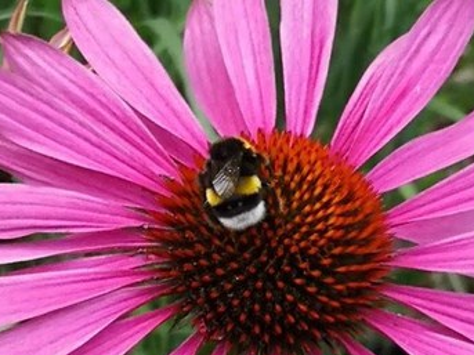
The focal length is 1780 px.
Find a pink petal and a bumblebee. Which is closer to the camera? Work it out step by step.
Pink petal: pixel (458, 140), depth ≈ 26.9 cm
Bumblebee: pixel (234, 184), depth ≈ 23.9 cm
Compare the depths: 23.9 < 26.9
Closer: bumblebee
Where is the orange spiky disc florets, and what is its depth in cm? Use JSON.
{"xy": [277, 253], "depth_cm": 25.5}
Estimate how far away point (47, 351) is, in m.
0.24
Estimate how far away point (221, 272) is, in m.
0.25
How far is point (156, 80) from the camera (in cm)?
26.7
